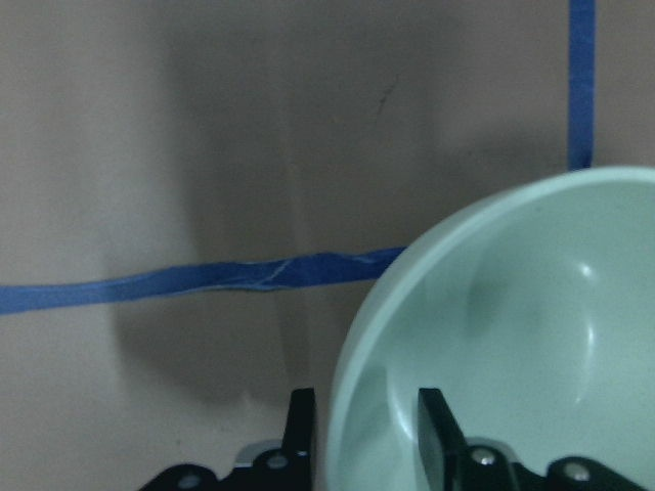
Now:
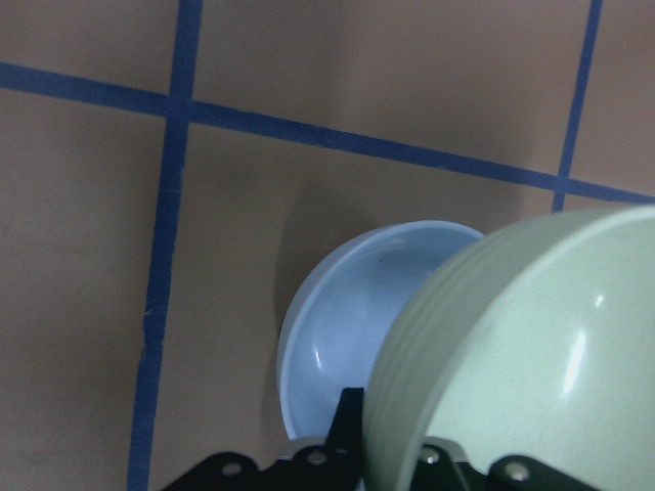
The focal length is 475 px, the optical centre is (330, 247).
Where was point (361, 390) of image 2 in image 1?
on the gripper
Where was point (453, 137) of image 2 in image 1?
out of view
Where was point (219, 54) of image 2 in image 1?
out of view
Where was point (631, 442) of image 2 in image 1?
out of view
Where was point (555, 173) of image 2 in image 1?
out of view
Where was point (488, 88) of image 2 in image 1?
out of view
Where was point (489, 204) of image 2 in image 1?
out of view
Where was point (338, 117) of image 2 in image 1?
out of view
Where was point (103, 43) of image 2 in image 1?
out of view
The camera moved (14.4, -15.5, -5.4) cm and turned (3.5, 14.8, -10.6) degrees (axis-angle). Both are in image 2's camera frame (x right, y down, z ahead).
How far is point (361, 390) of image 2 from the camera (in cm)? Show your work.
In image 1: it moves with the camera, so can't triangulate
Estimated depth ≈ 15.6 cm
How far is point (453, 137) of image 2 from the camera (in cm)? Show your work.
In image 1: out of view, so can't triangulate
Estimated depth ≈ 27.1 cm
